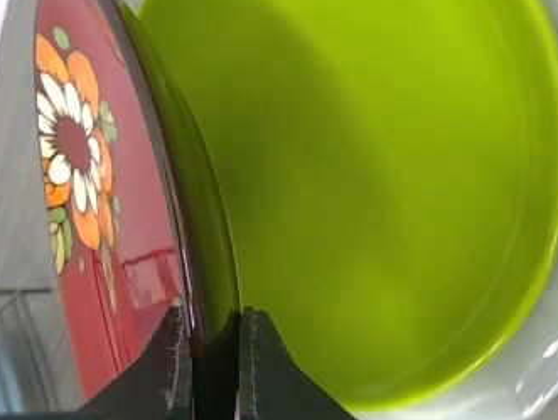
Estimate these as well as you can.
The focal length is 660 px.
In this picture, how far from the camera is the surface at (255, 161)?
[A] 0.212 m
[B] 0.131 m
A
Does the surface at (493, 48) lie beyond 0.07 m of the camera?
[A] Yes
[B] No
A
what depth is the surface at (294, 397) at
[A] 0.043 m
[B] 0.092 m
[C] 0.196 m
B
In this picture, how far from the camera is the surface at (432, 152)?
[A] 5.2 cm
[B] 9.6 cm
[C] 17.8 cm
C
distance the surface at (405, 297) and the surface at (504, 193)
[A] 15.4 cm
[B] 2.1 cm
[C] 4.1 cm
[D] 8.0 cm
C
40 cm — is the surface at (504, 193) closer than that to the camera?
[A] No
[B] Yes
B
